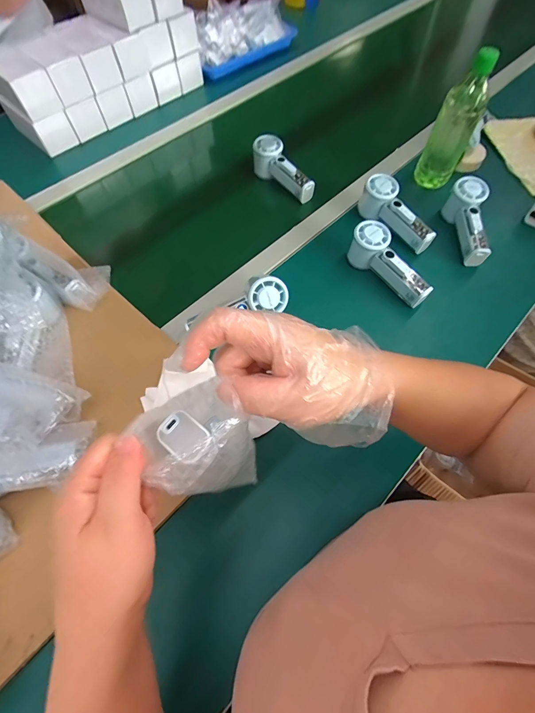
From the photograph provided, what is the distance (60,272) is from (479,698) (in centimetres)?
62.5

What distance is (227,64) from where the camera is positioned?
88.4 cm

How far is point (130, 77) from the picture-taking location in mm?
733

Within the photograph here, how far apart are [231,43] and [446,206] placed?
0.743 metres

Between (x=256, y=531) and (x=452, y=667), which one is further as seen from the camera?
(x=256, y=531)

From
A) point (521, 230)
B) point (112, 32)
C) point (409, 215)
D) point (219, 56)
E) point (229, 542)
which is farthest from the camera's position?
point (219, 56)

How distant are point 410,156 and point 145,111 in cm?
62.0

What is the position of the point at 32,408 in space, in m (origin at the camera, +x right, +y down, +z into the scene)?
(-0.278, 0.062, 0.397)

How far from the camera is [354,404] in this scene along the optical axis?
22.2 centimetres

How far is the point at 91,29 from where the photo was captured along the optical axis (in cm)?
72.0

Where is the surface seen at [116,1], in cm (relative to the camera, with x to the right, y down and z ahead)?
(-29.3, -68.9, 65.1)

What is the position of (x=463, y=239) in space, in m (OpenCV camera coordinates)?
(0.333, -0.198, 0.570)

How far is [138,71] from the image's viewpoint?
0.737m

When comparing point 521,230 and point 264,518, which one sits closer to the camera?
point 264,518

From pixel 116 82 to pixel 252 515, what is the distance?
0.897 metres

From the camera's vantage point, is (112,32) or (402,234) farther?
(112,32)

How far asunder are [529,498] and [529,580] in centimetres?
6.5

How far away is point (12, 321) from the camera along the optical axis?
0.425 metres

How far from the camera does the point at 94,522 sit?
7.54 inches

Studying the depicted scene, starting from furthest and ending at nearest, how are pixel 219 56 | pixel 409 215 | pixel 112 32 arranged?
pixel 219 56 → pixel 112 32 → pixel 409 215

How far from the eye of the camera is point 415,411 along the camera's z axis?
0.282 m

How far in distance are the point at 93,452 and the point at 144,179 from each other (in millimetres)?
883

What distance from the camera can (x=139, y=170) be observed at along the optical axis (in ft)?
2.849
